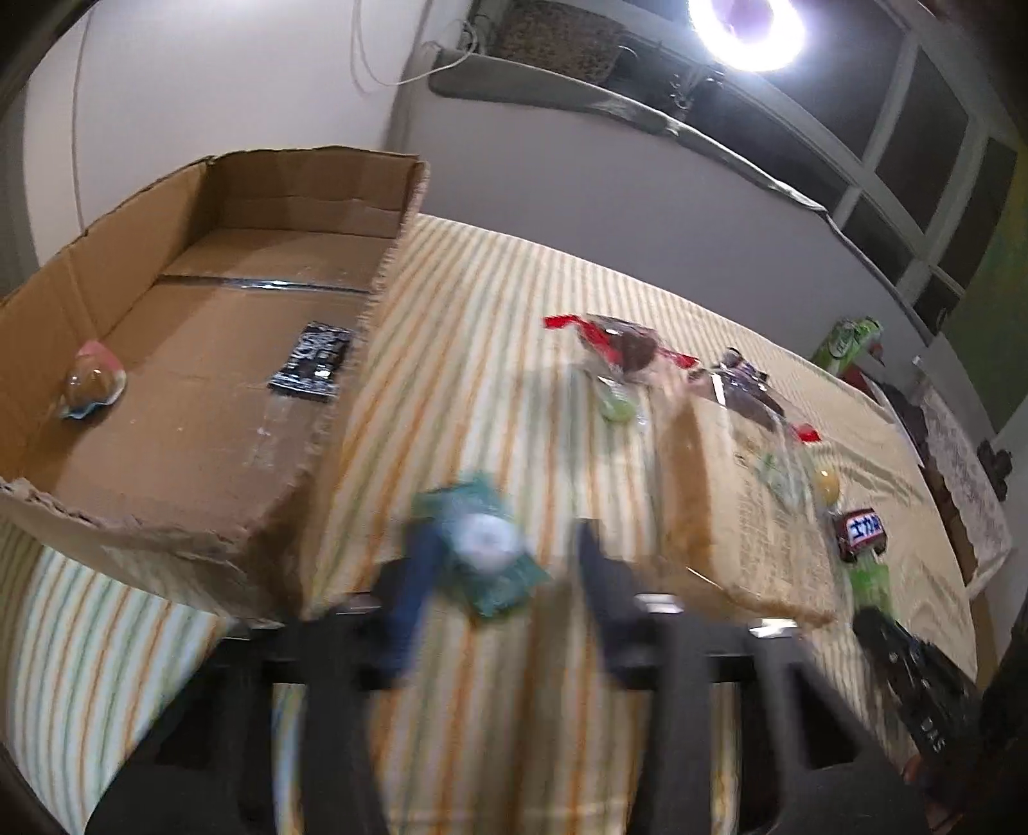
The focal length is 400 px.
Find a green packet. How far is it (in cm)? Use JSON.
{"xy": [494, 572], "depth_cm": 10.9}
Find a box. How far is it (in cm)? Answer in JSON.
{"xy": [194, 491], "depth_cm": 9.6}
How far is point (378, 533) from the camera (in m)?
0.114
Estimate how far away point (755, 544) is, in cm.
10.9
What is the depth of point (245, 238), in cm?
19.6
